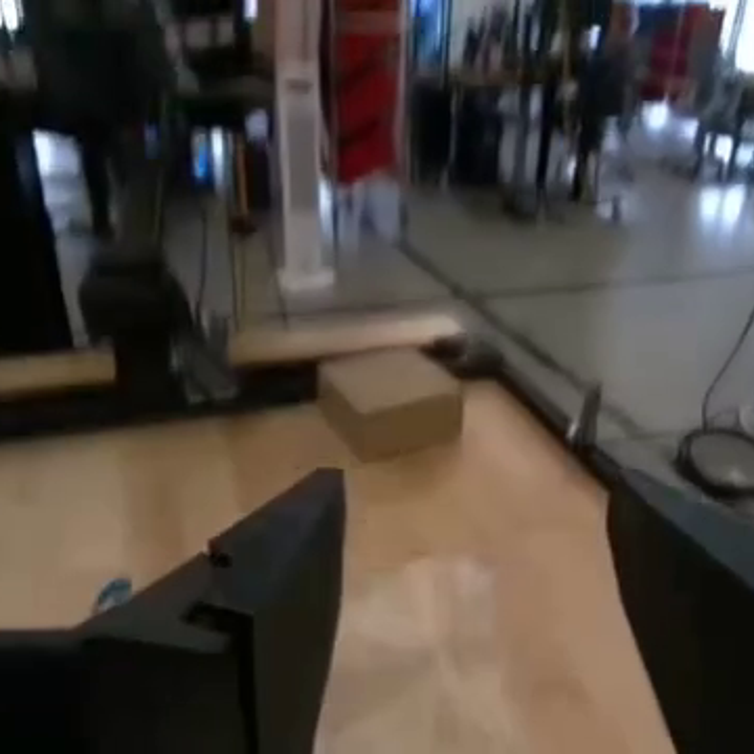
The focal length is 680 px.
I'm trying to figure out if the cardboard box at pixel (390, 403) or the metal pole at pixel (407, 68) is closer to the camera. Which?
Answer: the cardboard box
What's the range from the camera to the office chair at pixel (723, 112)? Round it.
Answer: 509 cm
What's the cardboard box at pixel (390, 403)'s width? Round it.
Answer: 13 cm
